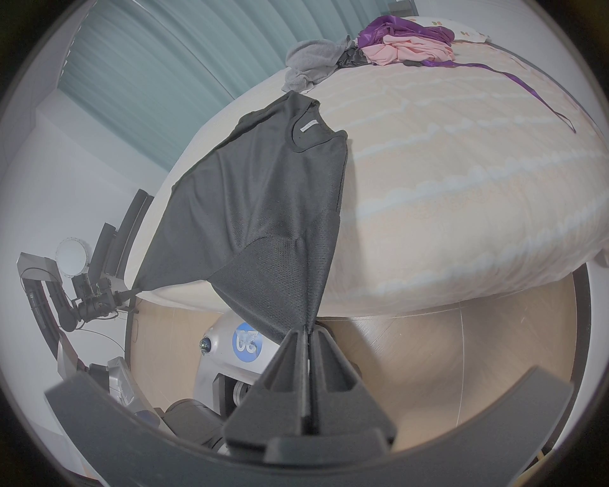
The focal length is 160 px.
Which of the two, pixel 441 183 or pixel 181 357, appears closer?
pixel 441 183

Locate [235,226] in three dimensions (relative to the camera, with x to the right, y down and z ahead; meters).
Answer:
(-0.092, -0.023, 0.211)

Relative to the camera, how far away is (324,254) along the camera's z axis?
0.126m

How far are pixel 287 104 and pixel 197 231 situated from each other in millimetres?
324

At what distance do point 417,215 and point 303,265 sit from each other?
103 millimetres

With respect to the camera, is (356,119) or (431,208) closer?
(431,208)

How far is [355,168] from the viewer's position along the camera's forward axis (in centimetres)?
16.3

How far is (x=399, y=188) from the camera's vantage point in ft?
0.432

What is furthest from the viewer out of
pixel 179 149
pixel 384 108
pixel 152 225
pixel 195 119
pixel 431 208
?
pixel 179 149

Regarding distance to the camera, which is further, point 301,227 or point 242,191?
point 242,191

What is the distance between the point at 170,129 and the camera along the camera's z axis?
1.368 m

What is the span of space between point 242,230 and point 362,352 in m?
0.477

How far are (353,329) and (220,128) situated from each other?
3.201 ft

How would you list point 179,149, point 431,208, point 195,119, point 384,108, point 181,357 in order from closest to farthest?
point 431,208 → point 384,108 → point 181,357 → point 195,119 → point 179,149

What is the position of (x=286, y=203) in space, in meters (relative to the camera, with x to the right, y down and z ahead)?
(-0.018, -0.044, 0.178)

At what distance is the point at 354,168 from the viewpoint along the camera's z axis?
164 mm

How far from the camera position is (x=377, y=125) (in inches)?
7.03

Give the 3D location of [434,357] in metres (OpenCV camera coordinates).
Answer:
(0.362, 0.315, 0.321)

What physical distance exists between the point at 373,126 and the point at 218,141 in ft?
1.806

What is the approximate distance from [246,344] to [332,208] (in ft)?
1.147

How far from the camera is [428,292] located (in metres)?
0.123

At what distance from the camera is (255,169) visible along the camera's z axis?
0.247 m

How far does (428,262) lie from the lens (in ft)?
0.362
